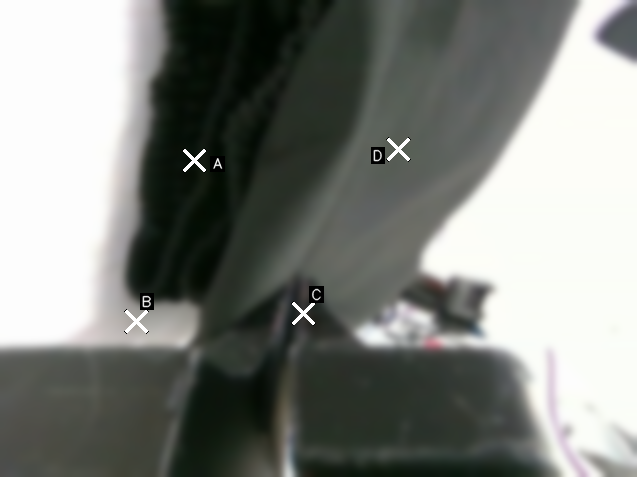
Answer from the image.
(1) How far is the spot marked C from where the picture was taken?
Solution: Estimated at 0.103 m.
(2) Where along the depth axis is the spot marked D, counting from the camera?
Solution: Maybe 0.158 m.
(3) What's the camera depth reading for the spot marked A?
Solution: The depth is 0.113 m.
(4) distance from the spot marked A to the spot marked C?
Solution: Just about 0.054 m.
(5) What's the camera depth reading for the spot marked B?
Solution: I'd say 0.131 m.
